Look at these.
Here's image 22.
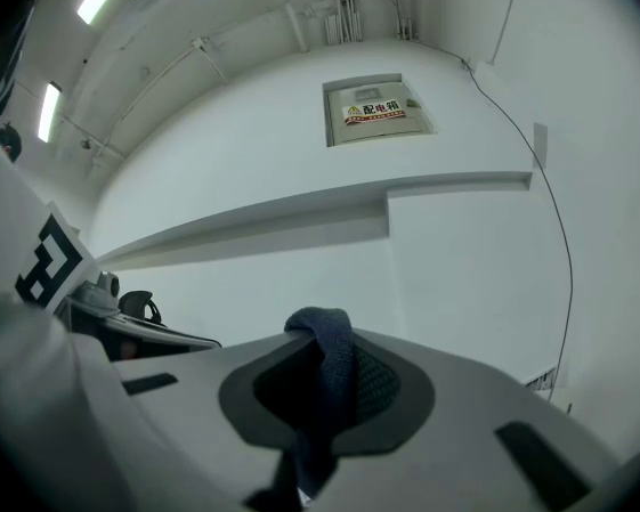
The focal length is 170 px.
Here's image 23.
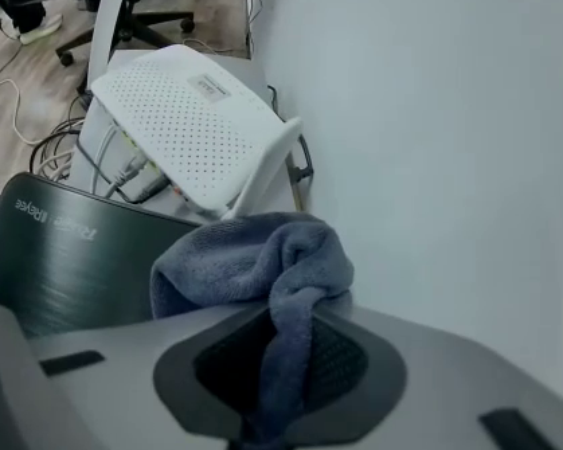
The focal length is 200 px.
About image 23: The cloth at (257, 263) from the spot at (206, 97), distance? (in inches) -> 6.0
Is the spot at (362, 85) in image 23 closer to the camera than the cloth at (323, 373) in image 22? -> no
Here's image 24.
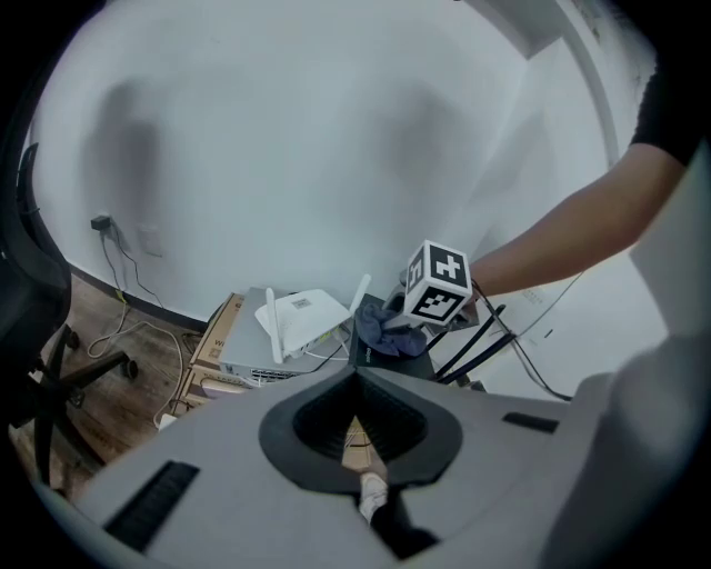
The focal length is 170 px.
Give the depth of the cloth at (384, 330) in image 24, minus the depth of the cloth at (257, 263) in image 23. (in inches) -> 7.8
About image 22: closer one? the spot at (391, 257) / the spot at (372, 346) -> spot at (372, 346)
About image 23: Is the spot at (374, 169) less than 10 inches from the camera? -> yes
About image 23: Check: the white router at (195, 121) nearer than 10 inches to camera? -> yes
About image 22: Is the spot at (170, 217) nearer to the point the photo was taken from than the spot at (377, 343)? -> no
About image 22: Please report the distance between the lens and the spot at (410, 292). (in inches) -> 19.3
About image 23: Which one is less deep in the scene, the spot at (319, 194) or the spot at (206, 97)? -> spot at (206, 97)
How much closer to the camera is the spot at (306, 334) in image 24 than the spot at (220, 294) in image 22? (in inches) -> 19.9
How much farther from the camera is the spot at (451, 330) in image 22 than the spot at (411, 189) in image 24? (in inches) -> 2.9
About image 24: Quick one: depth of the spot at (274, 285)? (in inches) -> 18.2
